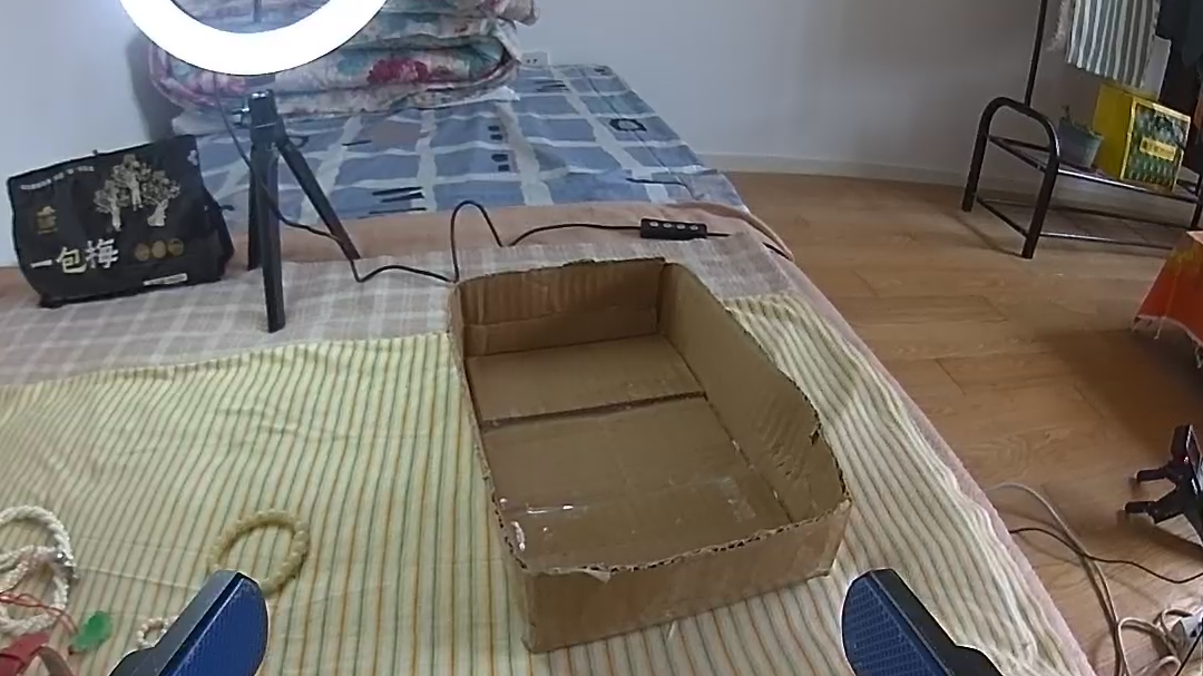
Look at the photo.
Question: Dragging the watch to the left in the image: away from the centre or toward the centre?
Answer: away from the centre

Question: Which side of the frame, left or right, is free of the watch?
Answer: right

